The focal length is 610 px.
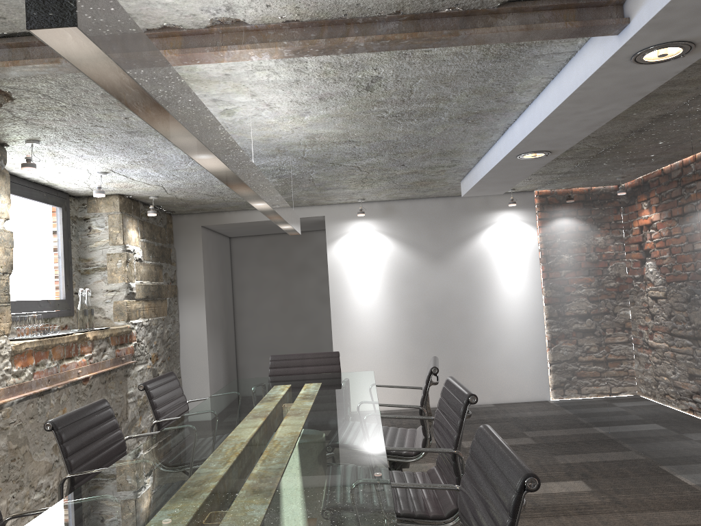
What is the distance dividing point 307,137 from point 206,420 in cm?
173

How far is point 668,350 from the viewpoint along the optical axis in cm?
370

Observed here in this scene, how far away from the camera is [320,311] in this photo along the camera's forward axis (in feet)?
25.0

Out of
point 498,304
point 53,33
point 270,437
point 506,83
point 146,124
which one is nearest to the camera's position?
point 53,33

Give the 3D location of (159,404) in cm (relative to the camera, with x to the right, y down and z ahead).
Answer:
(-98, 73, 312)

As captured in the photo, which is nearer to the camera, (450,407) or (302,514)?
(302,514)

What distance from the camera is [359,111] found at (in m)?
3.13

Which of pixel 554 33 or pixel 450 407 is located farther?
pixel 450 407

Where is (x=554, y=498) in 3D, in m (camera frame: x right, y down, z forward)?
(1.15, 1.32, 3.41)

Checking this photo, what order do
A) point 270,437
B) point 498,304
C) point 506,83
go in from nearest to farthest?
point 270,437 → point 506,83 → point 498,304

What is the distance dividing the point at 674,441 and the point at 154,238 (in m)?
4.49

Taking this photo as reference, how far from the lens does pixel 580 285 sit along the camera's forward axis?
5.11 metres

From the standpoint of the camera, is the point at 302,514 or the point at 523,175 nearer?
the point at 302,514

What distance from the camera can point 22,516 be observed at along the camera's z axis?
1729mm

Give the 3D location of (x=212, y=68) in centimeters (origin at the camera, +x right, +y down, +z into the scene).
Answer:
(-55, -77, 241)

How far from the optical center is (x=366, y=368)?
6.22m

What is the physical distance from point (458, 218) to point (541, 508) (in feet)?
11.5

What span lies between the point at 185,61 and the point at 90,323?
2.83m

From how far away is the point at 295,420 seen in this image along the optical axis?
8.30 ft

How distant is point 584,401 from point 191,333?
383 cm

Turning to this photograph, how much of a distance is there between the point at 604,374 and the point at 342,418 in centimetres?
299

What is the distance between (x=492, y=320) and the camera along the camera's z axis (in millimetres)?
6219

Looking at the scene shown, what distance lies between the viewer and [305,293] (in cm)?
763
